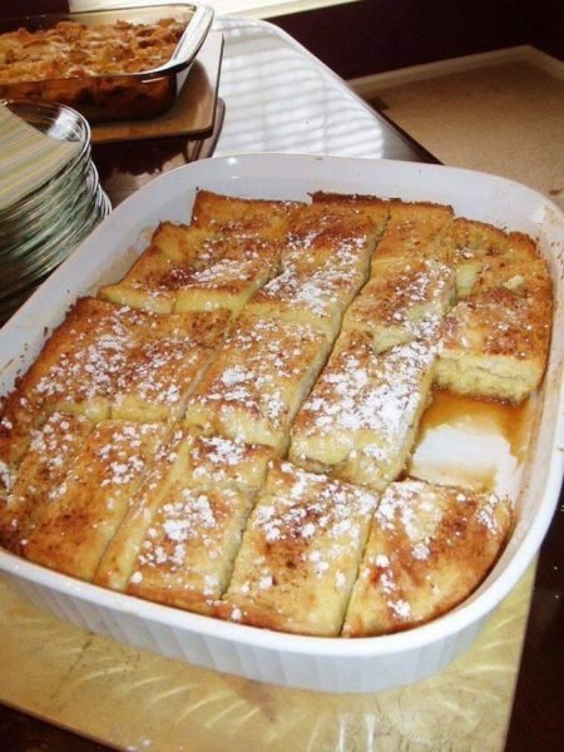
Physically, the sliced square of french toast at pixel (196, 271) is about 0.09 m in length.
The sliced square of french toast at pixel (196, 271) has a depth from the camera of 0.52 m.
